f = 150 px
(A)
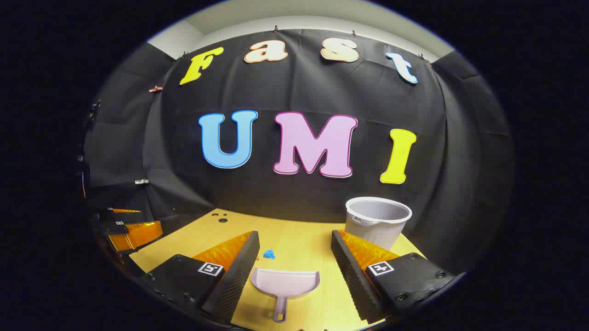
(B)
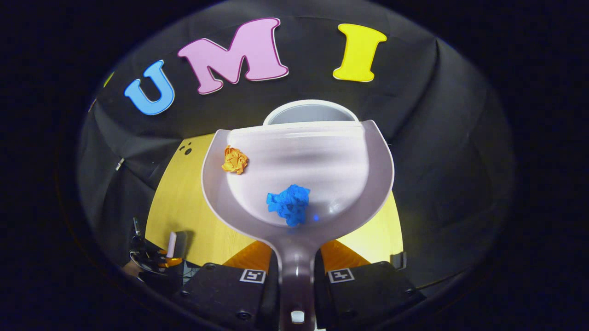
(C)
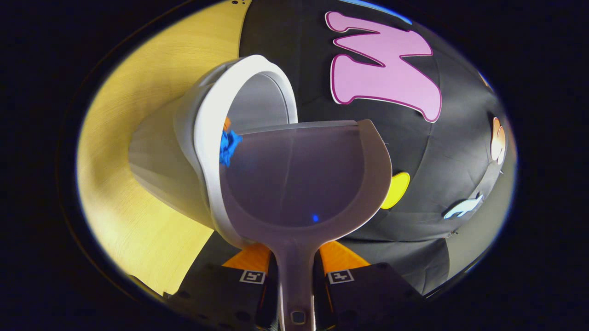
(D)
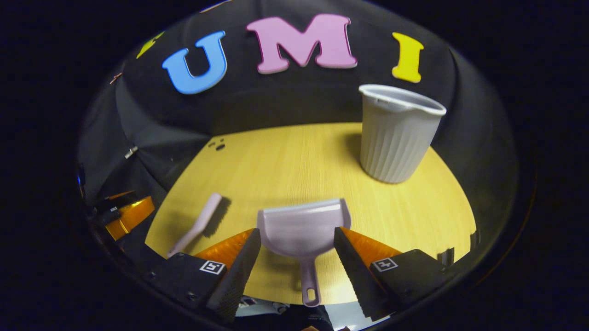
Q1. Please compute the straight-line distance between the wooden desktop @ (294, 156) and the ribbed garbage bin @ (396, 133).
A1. Approximately 31.3 cm.

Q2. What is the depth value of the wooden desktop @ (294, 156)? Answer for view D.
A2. Maybe 47.1 cm.

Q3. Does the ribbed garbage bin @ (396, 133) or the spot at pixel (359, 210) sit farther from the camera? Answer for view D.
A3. The spot at pixel (359, 210), by depth.

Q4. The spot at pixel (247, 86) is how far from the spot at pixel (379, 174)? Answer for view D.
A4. The distance is about 46.5 cm.

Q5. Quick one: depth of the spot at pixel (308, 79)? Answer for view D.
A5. 36.1 cm or so.

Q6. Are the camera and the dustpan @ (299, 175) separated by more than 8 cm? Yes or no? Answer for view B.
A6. Yes

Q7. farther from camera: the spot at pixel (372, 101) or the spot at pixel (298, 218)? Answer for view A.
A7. The spot at pixel (298, 218) sits farther back.

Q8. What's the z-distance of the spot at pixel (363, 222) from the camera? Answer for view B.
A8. The camera is 9.8 cm from the spot at pixel (363, 222).

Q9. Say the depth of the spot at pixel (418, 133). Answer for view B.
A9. About 42.0 cm from the camera.

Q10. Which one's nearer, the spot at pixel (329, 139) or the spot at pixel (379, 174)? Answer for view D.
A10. The spot at pixel (379, 174) is closest.

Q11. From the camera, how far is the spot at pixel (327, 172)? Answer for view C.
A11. 14.0 cm from the camera.

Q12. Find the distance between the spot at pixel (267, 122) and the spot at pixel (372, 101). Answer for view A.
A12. roughly 53.8 cm

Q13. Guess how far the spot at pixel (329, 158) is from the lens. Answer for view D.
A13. Estimated at 44.7 cm.

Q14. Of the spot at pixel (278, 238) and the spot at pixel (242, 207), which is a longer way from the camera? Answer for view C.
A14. The spot at pixel (242, 207) sits farther back.

